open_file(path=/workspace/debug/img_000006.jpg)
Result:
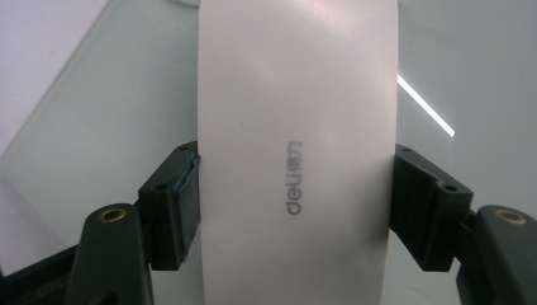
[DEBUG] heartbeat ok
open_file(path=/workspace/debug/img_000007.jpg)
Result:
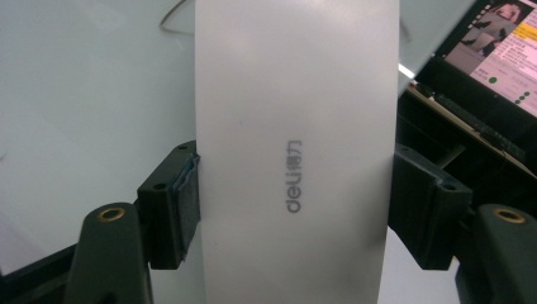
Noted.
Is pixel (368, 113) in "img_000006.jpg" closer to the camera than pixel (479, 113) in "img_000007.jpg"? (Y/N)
Y
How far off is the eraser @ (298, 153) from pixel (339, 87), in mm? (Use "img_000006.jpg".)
25 mm
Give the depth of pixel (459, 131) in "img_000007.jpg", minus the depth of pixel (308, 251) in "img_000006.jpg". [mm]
1064 mm
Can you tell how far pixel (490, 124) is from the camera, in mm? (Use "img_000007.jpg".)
1213 mm
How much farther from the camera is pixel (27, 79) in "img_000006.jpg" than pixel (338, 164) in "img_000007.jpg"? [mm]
98 mm
